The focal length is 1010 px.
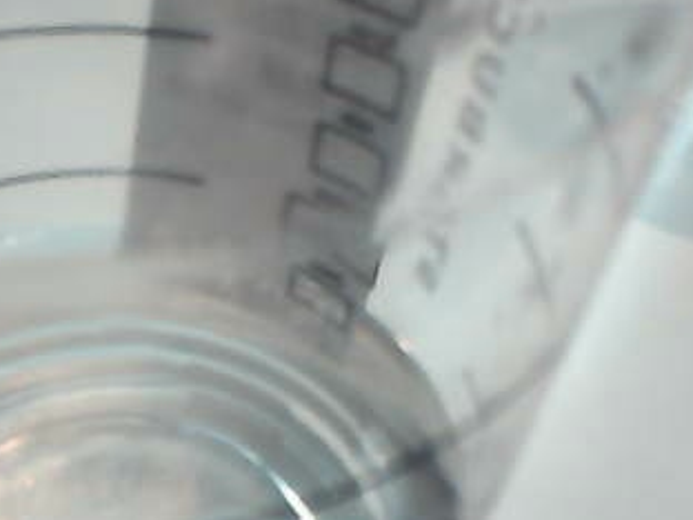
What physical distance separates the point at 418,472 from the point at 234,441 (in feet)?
0.091

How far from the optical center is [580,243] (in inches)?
7.80

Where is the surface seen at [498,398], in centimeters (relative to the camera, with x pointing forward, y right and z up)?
(16.5, 2.4, -2.2)

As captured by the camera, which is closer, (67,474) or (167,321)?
(67,474)

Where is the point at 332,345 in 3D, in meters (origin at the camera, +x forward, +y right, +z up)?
(0.170, -0.002, -0.014)

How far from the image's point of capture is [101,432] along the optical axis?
0.151 metres

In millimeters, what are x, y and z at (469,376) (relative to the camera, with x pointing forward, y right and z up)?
(168, 20, -19)

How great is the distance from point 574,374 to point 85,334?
8.1 cm

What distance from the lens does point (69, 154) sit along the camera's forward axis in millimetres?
206

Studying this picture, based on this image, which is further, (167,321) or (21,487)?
(167,321)

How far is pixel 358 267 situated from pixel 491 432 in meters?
0.041

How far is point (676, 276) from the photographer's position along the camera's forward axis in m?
0.193

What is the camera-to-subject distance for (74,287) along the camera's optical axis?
0.579ft

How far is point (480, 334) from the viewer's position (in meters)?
0.176

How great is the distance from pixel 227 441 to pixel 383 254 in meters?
0.053

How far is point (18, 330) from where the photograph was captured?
166 mm

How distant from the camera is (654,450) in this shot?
0.524ft

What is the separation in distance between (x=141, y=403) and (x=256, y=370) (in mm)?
20

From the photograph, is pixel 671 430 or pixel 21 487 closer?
pixel 21 487

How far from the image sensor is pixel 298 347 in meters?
0.169

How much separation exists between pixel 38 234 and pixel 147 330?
3.4cm
